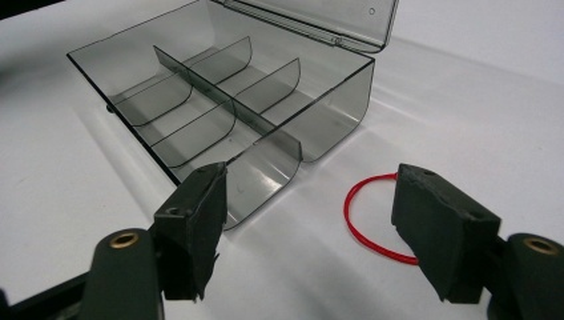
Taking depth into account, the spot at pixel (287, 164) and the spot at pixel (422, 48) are 17.5 centimeters apart.
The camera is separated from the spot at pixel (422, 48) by 24.3 centimeters.
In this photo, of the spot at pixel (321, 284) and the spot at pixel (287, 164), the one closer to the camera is the spot at pixel (321, 284).
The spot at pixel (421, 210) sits 7.6 centimeters from the camera.
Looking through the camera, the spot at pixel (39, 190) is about 18.7 centimeters away.
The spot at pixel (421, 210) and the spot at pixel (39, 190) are 22.4 centimeters apart.
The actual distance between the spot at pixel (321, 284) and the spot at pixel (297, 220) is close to 3.4 centimeters.
